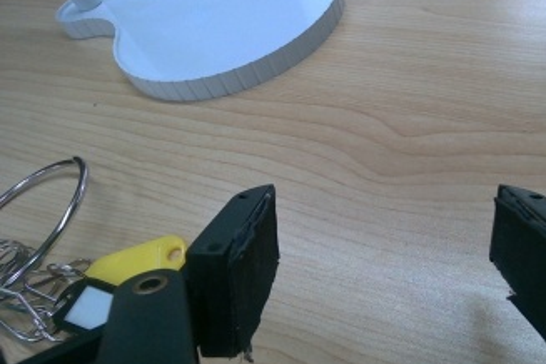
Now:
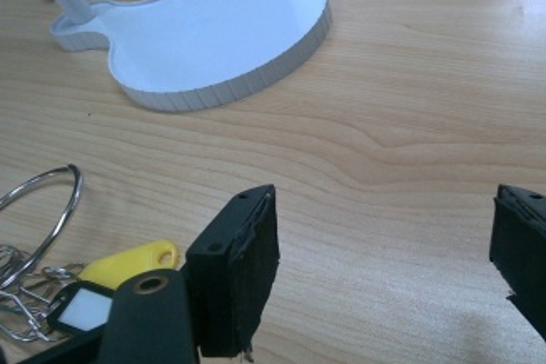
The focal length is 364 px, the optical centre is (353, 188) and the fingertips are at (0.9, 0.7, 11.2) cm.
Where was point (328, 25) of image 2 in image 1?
[340, 10]
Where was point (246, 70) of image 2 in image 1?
[254, 59]
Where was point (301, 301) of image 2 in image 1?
[317, 301]
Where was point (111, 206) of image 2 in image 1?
[117, 199]
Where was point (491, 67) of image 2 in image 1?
[516, 51]
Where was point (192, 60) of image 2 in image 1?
[199, 48]
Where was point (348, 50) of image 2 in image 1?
[362, 35]
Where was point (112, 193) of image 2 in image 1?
[118, 186]
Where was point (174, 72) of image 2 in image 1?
[181, 60]
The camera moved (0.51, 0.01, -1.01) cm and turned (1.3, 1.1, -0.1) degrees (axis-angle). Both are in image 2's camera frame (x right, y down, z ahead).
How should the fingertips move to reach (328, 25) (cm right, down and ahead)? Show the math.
Same point in image 1: (340, 10)
Lens distortion: small
Without the rotation = (340, 10) rotated by (-1.3, -1.1, 0.1) degrees = (333, 20)
Shift in x = 333 - 328 = 5 px, too small to triangulate
Estimated depth ≈ 26.1 cm
Right of the camera = (x - centre x) * depth / focal length = (328 - 353) * 26.1 / 364 = -1.8 cm
Down from the camera = (y - centre y) * depth / focal length = (25 - 188) * 26.1 / 364 = -11.7 cm
Offset = (right, down, depth) - fingertips = (-1.8, -11.7, 26.1) - (0.9, 0.7, 11.2) = (-2.7, -12.4, 14.9) cm
Between the fingers? no
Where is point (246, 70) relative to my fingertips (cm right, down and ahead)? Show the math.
Same point in image 1: (254, 59)
Lens distortion: small
Without the rotation = (254, 59) rotated by (-1.3, -1.1, 0.1) degrees = (247, 67)
Shift in y = 67 - 70 = -3 px, too small to triangulate
Estimated depth ≈ 22.5 cm
Right of the camera = (x - centre x) * depth / focal length = (246 - 353) * 22.5 / 364 = -6.6 cm
Down from the camera = (y - centre y) * depth / focal length = (70 - 188) * 22.5 / 364 = -7.3 cm
Offset = (right, down, depth) - fingertips = (-6.6, -7.3, 22.5) - (0.9, 0.7, 11.2) = (-7.5, -8.0, 11.3) cm
Between the fingers? no
